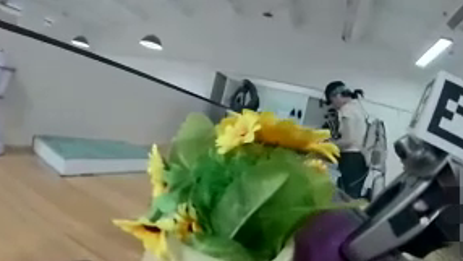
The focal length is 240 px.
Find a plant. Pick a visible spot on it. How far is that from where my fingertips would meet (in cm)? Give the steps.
Where the fingertips would meet: at (258, 259), depth ≈ 11.0 cm
Plant: at (235, 187), depth ≈ 14.3 cm
Forward = object depth - fingertip depth = 14.3 - 11.0 = 3.3 cm
Right of the fingertips ≈ -1.2 cm
Down from the fingertips ≈ -2.9 cm
Straight-line distance = √(forward² + right² + down²) = √(3.3² + (-1.2)² + (-2.9)²) = 4.6 cm
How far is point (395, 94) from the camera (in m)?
4.834
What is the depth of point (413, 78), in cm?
461.9
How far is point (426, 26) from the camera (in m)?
3.384
